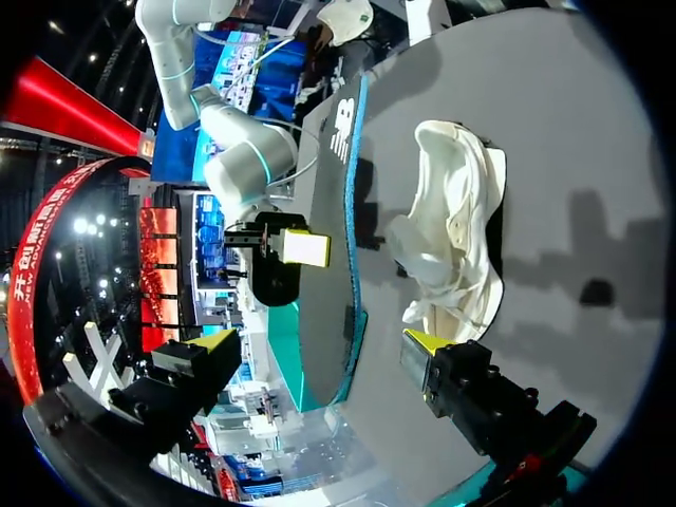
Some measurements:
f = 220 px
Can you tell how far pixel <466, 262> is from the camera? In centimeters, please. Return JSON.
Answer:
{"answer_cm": 18.7}
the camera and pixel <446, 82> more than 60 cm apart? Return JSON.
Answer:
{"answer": false}
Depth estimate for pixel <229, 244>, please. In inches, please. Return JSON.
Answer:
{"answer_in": 8.2}
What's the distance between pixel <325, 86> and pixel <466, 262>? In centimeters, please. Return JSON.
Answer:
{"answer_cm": 311.2}
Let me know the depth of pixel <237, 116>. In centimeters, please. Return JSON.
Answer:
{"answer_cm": 37.6}
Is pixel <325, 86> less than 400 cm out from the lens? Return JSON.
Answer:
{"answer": true}
